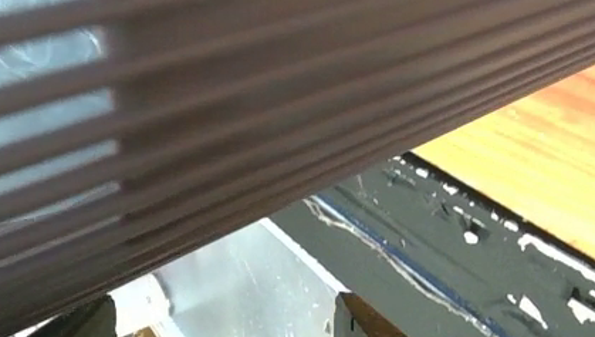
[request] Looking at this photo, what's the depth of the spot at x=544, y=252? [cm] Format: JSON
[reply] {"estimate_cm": 27.6}
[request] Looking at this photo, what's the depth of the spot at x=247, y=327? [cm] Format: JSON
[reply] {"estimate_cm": 62.6}
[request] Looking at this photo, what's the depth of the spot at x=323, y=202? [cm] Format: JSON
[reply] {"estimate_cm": 41.7}
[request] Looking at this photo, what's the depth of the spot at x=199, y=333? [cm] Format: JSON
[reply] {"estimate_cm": 79.3}
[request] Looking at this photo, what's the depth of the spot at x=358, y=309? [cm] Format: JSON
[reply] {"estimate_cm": 12.7}
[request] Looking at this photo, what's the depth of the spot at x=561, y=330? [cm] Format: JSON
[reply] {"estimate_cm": 27.8}
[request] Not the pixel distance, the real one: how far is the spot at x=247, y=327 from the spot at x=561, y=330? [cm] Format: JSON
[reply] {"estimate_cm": 39.8}
